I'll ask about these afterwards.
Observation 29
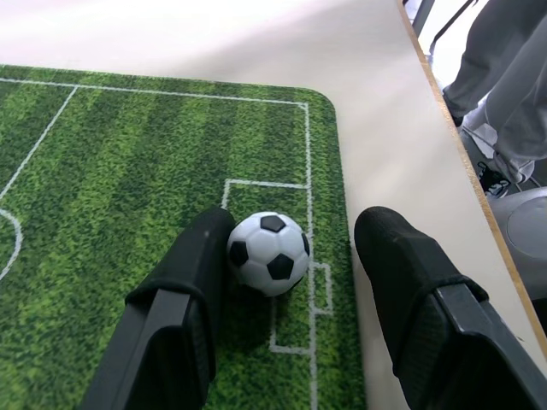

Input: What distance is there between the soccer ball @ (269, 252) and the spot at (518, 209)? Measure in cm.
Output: In the real scene, the soccer ball @ (269, 252) and the spot at (518, 209) are separated by 35.2 centimetres, point to point.
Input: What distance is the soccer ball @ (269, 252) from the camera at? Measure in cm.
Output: From the viewpoint of this photo, the soccer ball @ (269, 252) is 8.6 centimetres away.
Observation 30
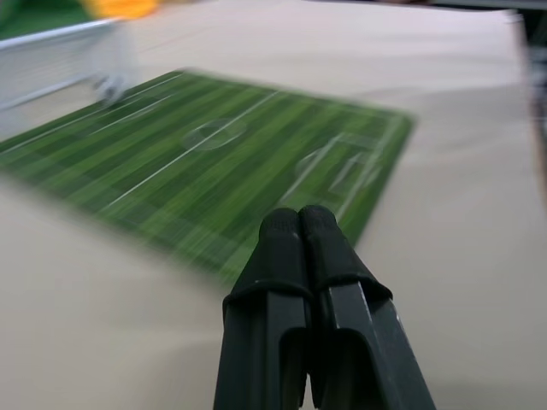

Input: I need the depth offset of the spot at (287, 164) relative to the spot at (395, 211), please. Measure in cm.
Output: The extra depth of the spot at (287, 164) over the spot at (395, 211) is 3.8 centimetres.
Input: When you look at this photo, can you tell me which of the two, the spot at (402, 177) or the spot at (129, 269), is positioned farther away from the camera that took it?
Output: Comparing how far the spot at (402, 177) and the spot at (129, 269) are from the camera, the farther is the spot at (402, 177).
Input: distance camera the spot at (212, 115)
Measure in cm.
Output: By my estimate, the spot at (212, 115) is 27.2 centimetres from the camera.
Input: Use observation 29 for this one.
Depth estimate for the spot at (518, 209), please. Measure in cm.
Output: From the lens, the spot at (518, 209) is about 33.5 centimetres away.
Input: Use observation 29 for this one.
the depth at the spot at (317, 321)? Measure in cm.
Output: The distance between the lens and the spot at (317, 321) is 9.4 centimetres.
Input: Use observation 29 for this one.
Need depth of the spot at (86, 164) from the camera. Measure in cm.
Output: In camera coordinates, the spot at (86, 164) has a depth of 13.2 centimetres.
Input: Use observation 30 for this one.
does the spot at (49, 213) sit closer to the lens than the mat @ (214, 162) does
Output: yes
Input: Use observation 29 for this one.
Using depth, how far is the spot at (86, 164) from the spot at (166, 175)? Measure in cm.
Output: The actual distance between the spot at (86, 164) and the spot at (166, 175) is close to 3.3 centimetres.
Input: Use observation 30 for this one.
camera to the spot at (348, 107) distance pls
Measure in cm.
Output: Looking through the camera, the spot at (348, 107) is about 27.9 centimetres away.
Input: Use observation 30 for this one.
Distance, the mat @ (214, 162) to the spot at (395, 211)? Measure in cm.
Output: The mat @ (214, 162) and the spot at (395, 211) sit about 11.3 centimetres from each other.
